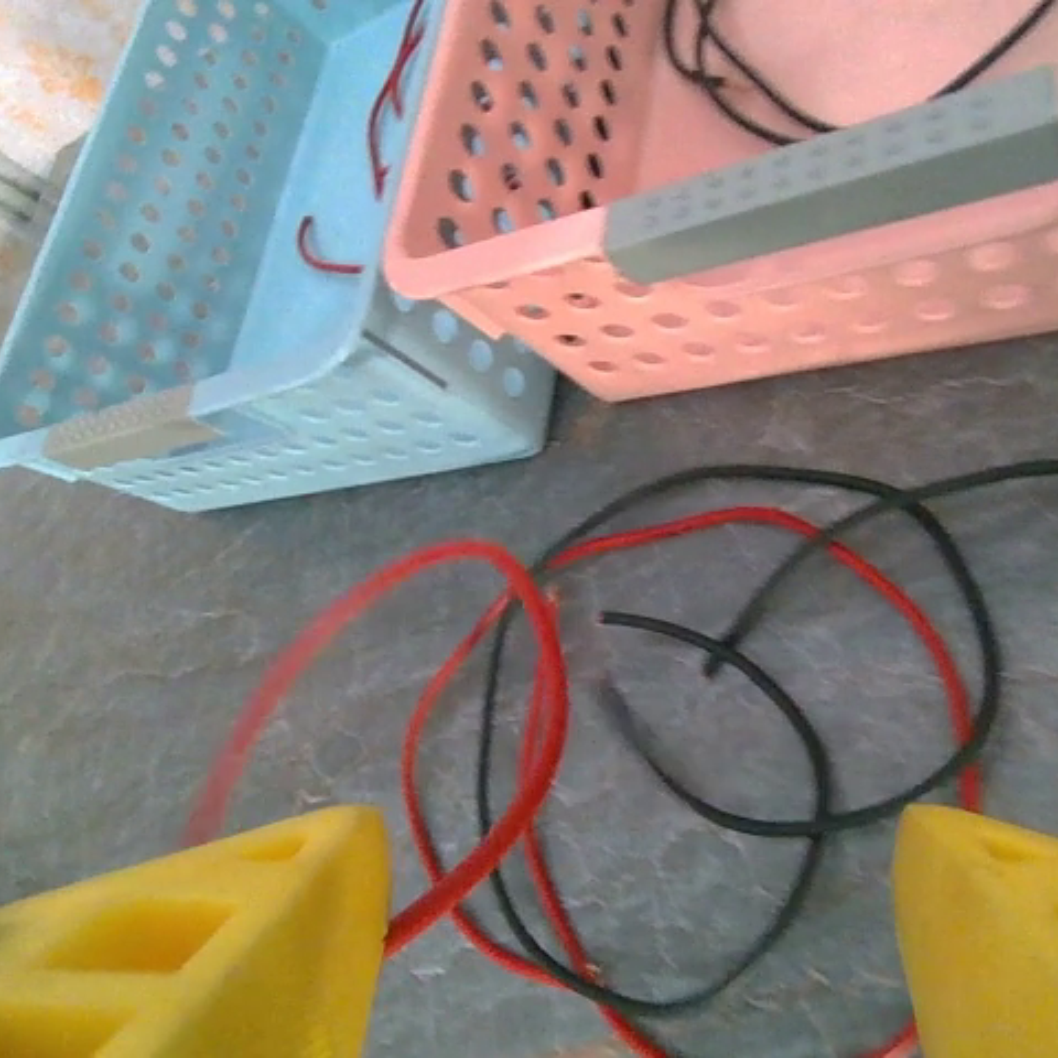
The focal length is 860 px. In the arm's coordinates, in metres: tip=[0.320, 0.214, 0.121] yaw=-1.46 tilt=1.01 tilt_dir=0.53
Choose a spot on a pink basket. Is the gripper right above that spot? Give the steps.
Pink basket: at (558, 153)
Going straight down, the gripper lands at: (922, 880)
Offset right in the image ≈ -0.066 m
Offset up in the image ≈ 0.199 m
Image right, in the arm's axes = (cos(yaw), sin(yaw)) = (cos(-1.46), sin(-1.46)) = (0.111, -0.994)
Image up, in the arm's axes = (-sin(yaw), cos(yaw)) = (0.994, 0.111)
Move = offset right × image right + offset up × image up = -0.066 × (0.111, -0.994) + 0.199 × (0.994, 0.111) = (0.190, 0.088) m
Goal = tip + move = (0.320, 0.214) + (0.190, 0.088) = (0.510, 0.302) m
Length of the move = √(0.190² + 0.088²) = 0.209 m
Lined up (within 0.02 m)? 0.209 ≥ 0.02, so no
